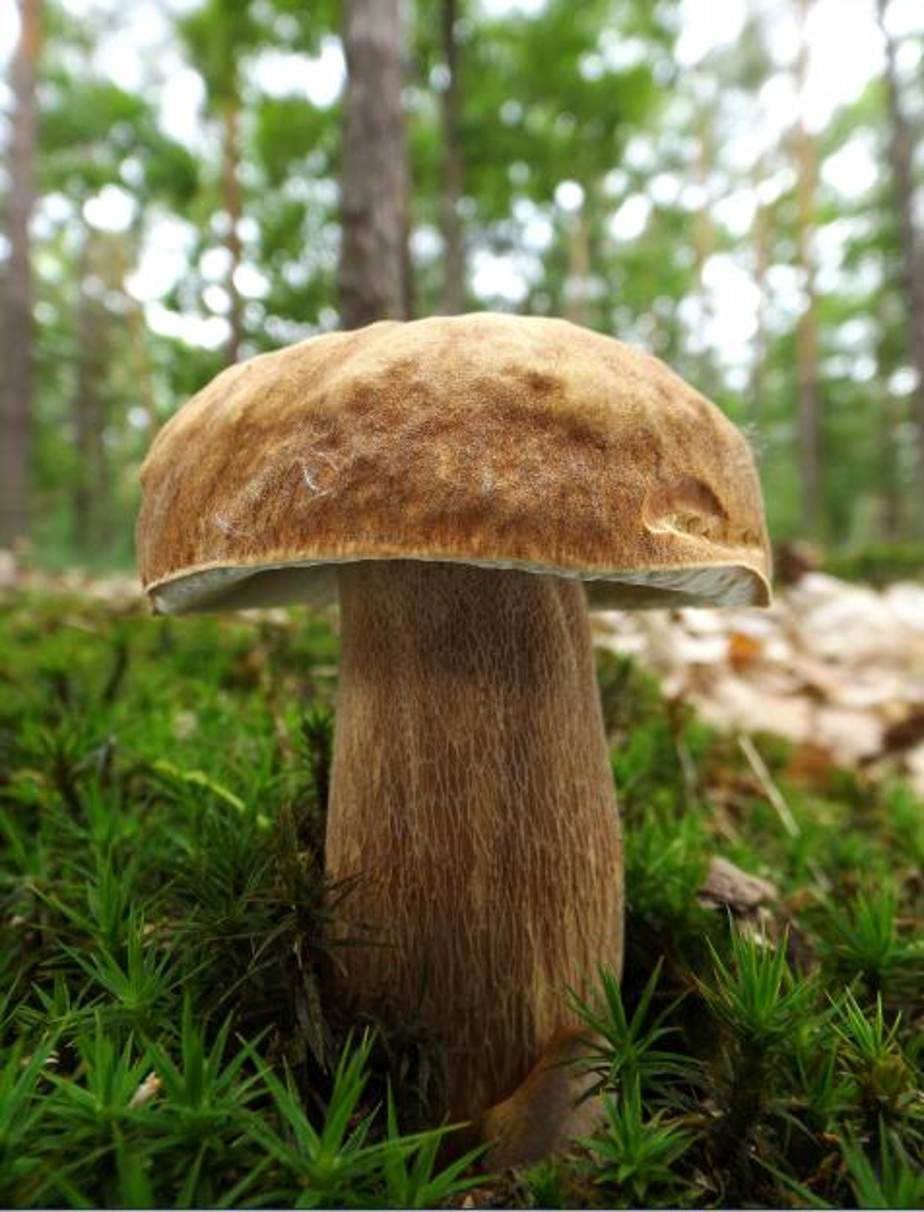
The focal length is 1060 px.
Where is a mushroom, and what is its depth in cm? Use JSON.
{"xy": [464, 639], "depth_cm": 19.9}
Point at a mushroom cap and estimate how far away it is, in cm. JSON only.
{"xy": [453, 471], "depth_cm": 16.2}
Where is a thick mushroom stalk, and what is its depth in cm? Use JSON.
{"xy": [470, 810], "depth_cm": 19.5}
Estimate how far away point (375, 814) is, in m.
0.199
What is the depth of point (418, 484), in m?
0.162
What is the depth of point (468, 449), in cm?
16.4
